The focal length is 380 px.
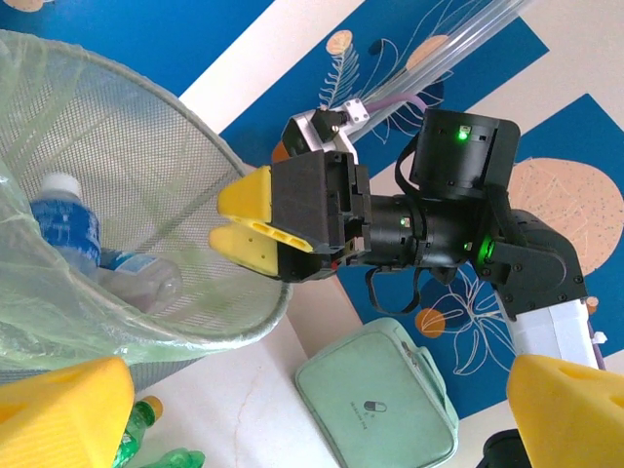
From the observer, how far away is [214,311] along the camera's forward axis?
382 millimetres

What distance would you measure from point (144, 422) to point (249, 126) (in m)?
0.529

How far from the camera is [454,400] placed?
2.506ft

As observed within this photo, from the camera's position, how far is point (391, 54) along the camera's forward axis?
75.1 cm

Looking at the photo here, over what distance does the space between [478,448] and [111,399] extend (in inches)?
33.11

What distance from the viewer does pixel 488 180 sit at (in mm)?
281

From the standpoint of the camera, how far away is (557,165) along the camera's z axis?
0.721 m

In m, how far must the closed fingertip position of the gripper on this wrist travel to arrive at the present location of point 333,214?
0.141

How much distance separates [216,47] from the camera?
55.2 cm

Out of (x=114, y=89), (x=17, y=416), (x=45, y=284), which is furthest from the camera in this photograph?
(x=114, y=89)

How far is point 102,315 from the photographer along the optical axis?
0.593ft

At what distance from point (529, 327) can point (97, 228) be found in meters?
0.363

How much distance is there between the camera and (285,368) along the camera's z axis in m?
0.755

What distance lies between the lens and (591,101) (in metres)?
0.703

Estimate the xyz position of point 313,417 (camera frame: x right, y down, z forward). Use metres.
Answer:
(0.002, 0.354, 0.733)

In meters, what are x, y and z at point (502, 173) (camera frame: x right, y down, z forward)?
(0.140, -0.044, 0.281)

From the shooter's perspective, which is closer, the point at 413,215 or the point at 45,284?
the point at 45,284

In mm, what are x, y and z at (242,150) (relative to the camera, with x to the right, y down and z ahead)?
(-146, -172, 799)

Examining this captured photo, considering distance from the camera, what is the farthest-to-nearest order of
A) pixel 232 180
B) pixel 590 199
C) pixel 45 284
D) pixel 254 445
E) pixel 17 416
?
pixel 590 199 → pixel 254 445 → pixel 232 180 → pixel 45 284 → pixel 17 416

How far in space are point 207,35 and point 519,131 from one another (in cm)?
43.9

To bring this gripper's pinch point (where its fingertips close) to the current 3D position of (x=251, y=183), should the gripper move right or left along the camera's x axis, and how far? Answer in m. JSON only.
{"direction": "left", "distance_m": 0.037}

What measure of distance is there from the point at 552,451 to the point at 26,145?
398 millimetres

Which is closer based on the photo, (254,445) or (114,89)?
(114,89)

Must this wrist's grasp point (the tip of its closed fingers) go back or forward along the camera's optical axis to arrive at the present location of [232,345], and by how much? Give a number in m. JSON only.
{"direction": "forward", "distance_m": 0.150}

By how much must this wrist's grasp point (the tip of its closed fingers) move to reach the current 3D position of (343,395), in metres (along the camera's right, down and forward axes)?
(0.056, 0.263, 0.610)

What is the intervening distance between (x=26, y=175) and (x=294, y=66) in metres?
0.455

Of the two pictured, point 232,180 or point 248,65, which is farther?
point 248,65
